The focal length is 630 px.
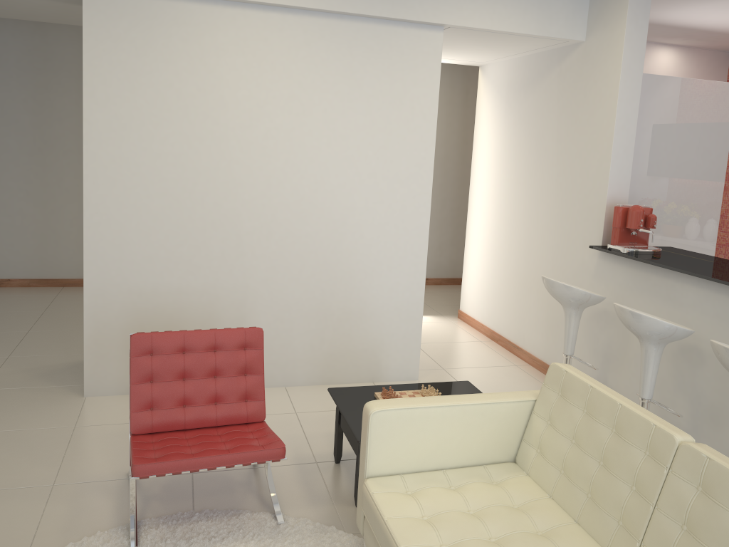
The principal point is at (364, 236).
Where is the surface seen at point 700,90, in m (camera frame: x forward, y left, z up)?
(4.97, -2.65, 1.15)

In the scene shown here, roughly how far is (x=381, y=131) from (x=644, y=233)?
2.04 metres

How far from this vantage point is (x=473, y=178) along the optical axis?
269 inches

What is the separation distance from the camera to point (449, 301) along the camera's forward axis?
7860 millimetres

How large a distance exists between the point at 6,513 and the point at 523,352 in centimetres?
418

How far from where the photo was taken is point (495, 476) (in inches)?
109

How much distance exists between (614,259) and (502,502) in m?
2.55

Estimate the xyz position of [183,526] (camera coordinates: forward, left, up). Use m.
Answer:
(2.98, 0.86, -1.37)

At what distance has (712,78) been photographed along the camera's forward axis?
7360 millimetres

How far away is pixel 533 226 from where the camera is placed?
5.64m

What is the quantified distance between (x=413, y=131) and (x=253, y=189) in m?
1.28

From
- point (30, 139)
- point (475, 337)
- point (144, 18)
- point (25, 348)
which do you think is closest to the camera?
point (144, 18)

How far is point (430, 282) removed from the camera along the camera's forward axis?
8.76 metres

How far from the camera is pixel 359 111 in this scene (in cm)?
463

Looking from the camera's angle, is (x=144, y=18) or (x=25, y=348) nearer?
(x=144, y=18)

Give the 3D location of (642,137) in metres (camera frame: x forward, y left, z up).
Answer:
(4.88, -2.15, 0.76)

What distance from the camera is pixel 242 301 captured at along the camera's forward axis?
15.1 feet

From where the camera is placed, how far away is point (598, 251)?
4.76m

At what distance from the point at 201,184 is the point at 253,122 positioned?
1.84 ft

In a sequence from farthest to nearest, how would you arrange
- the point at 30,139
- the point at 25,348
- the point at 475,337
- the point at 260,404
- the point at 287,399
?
the point at 30,139 → the point at 475,337 → the point at 25,348 → the point at 287,399 → the point at 260,404

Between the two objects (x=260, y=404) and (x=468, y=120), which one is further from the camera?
(x=468, y=120)

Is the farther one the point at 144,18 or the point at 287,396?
the point at 287,396

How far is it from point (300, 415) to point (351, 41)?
8.71ft
